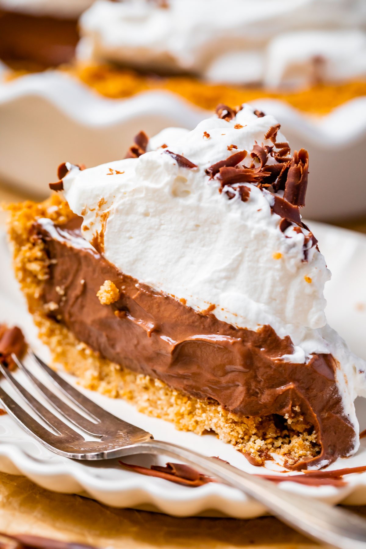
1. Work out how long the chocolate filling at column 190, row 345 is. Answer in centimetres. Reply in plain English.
I'd put the chocolate filling at column 190, row 345 at 10.8 cm.
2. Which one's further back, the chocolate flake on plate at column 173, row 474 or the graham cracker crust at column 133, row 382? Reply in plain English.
That's the graham cracker crust.
